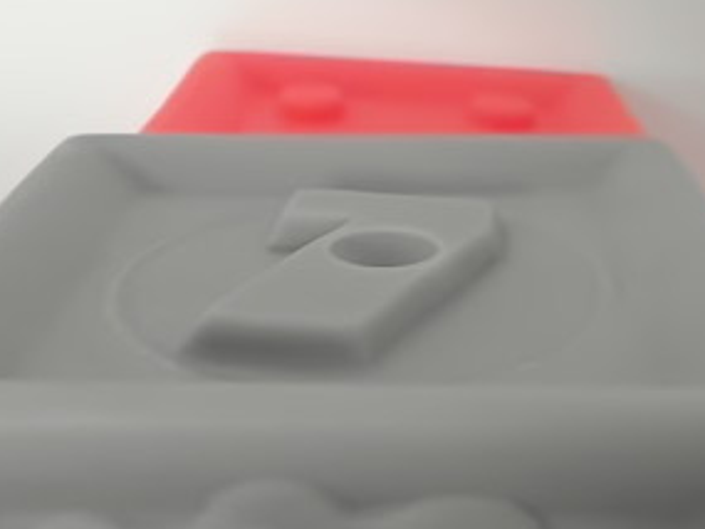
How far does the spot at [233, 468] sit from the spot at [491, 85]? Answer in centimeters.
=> About 9.6 cm
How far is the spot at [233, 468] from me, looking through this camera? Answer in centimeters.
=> About 6.7 cm
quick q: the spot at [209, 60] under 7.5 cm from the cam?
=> No
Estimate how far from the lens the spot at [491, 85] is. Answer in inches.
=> About 6.1 in
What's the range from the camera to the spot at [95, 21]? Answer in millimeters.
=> About 162 mm
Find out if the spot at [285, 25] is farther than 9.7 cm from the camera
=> Yes
